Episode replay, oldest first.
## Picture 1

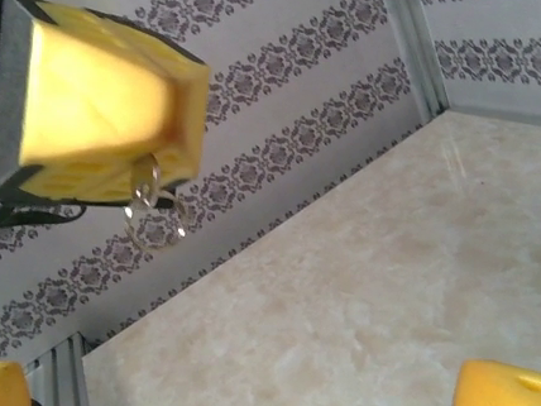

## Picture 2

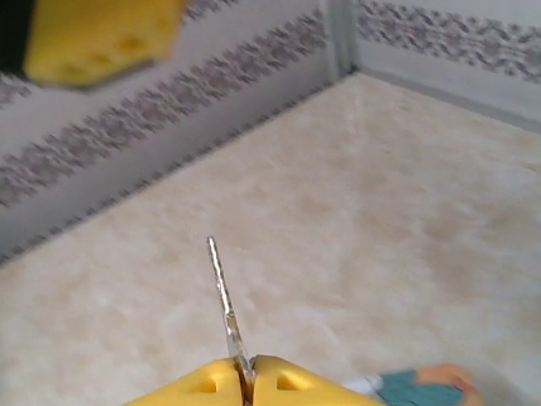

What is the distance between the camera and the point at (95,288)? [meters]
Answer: 0.568 m
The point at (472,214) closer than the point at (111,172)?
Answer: yes
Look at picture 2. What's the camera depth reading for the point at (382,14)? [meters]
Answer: 0.795 m
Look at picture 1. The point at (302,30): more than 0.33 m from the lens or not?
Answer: yes
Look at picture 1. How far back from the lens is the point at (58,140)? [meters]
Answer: 0.112 m
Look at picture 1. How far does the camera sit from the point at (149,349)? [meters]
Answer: 0.657 m
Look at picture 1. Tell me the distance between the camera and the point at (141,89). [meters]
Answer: 0.110 m
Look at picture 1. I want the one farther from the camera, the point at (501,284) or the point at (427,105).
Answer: the point at (427,105)
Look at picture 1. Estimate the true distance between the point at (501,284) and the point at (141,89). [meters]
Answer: 0.484 m
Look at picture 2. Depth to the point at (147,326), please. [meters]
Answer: 0.507 m
